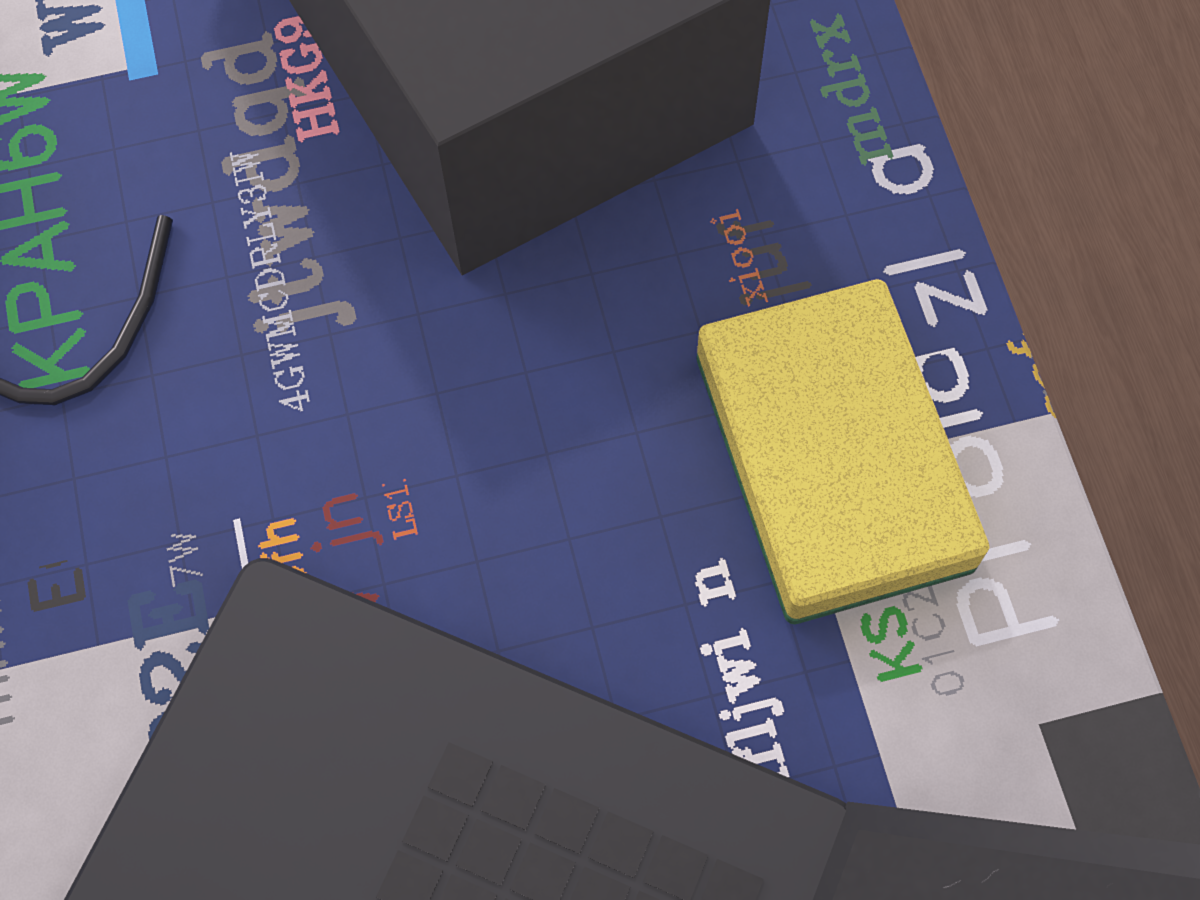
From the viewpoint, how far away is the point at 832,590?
557 mm

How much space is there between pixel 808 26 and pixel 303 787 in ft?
1.163

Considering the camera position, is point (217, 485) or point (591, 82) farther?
point (217, 485)

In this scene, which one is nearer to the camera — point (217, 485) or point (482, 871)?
point (482, 871)

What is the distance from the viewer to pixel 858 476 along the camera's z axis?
22.52 inches

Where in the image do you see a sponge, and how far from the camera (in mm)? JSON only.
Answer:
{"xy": [839, 451], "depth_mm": 576}

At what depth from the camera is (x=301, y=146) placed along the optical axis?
65.2cm

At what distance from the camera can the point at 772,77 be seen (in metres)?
0.662

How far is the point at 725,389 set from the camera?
1.918 feet

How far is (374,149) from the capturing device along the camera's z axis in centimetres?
65.2

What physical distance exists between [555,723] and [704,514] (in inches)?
3.69

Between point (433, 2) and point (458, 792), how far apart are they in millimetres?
264

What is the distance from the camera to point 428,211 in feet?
2.053

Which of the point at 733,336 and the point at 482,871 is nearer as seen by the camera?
the point at 482,871

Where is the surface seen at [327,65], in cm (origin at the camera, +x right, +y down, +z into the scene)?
(-10.8, -15.3, 66.6)

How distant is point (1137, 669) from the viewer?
0.571 metres

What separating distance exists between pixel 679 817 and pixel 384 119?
27.1cm

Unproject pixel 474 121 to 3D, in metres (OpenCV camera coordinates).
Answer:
(-0.041, -0.107, 0.549)
